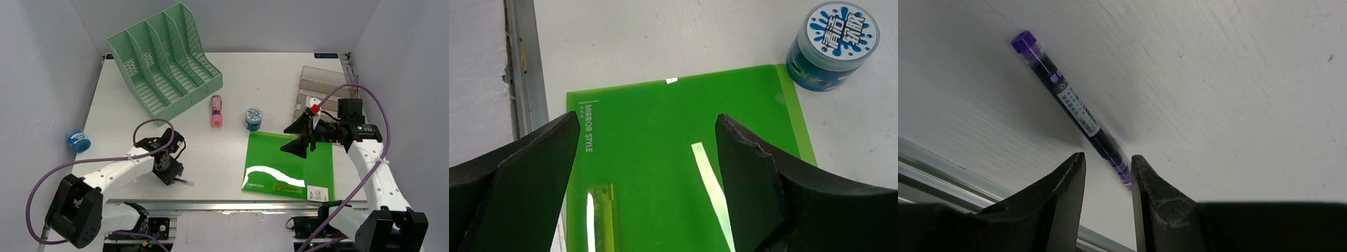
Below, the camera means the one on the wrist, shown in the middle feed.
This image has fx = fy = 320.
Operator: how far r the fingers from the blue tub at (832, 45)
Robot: 0.208 m
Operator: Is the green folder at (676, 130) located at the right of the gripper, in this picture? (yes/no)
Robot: yes
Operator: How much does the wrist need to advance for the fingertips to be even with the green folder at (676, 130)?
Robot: 0.094 m
